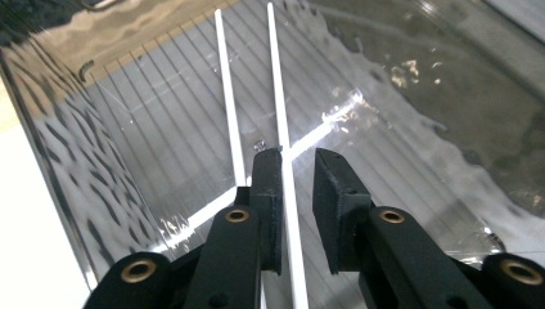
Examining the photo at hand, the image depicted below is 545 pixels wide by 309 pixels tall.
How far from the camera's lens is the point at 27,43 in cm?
15.0

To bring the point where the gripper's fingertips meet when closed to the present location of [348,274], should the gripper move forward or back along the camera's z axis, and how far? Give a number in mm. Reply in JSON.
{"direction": "forward", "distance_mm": 35}

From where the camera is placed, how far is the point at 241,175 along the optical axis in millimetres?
169

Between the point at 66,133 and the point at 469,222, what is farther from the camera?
the point at 469,222

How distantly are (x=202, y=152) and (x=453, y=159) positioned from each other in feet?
0.503

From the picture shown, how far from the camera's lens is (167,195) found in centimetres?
16.9

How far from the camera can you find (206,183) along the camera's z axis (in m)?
0.170

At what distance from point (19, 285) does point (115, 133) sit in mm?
99

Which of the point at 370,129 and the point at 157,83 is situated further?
the point at 157,83

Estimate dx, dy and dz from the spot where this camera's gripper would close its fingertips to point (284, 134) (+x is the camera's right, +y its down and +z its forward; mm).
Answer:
(-2, -20, 61)

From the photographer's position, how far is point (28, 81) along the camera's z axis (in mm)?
120

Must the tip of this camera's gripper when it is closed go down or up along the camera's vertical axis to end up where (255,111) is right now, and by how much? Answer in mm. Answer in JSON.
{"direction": "up", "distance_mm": 36}

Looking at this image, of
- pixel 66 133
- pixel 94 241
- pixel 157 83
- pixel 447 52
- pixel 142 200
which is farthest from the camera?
pixel 157 83

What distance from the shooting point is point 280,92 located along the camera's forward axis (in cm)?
18.4

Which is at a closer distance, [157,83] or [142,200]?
[142,200]

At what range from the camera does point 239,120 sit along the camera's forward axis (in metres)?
0.182

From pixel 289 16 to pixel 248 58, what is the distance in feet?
0.152

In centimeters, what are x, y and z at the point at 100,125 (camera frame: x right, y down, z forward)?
(-11.1, -1.9, 18.0)

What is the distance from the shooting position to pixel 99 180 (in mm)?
125

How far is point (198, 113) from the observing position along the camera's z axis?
185 mm

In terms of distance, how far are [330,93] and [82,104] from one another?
0.511 ft

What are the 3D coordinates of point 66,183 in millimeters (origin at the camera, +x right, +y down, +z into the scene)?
(-73, 10, 98)

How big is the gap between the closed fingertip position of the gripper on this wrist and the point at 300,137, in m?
0.065

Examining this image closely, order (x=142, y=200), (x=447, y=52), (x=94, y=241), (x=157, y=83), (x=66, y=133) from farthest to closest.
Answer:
(x=157, y=83)
(x=142, y=200)
(x=447, y=52)
(x=66, y=133)
(x=94, y=241)

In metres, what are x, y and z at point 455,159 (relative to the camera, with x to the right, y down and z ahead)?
(0.110, 0.002, 0.167)

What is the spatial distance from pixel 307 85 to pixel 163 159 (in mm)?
105

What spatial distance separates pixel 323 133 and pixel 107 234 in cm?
12.5
